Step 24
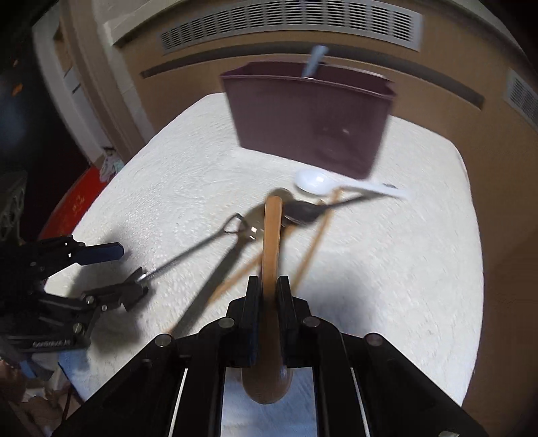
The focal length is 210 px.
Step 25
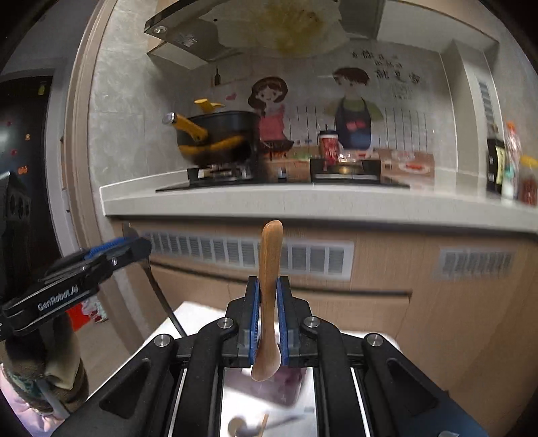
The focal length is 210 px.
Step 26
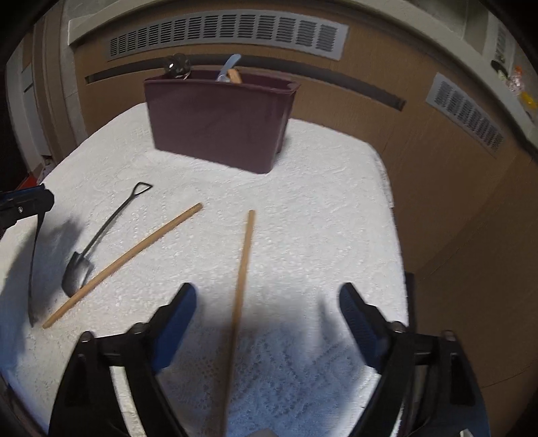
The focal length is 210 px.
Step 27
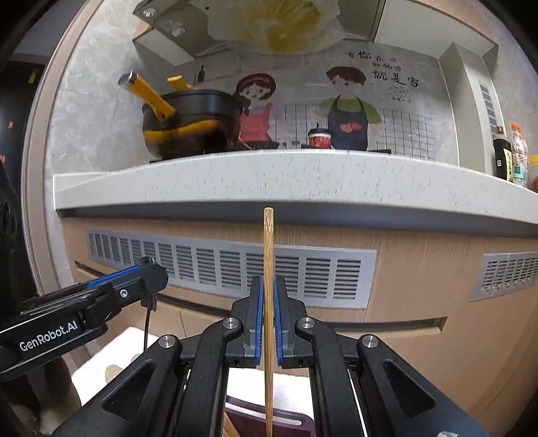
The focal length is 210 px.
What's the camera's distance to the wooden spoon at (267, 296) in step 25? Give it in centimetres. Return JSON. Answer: {"result_cm": 11.2}
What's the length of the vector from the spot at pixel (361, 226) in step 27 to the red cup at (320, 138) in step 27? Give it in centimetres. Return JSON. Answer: {"result_cm": 52.1}
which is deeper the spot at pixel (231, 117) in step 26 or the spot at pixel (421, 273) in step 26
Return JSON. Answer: {"result": "spot at pixel (421, 273) in step 26"}
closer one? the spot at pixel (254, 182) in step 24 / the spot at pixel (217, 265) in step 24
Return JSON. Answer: {"result": "spot at pixel (217, 265) in step 24"}
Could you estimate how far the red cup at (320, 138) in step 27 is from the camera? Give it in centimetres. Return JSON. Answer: {"result_cm": 63.6}
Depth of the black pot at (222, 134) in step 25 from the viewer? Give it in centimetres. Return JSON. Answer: {"result_cm": 55.8}
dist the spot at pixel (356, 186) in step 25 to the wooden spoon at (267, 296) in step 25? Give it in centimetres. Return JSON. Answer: {"result_cm": 28.2}
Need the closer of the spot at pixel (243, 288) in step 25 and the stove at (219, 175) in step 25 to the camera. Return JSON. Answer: {"result": "spot at pixel (243, 288) in step 25"}
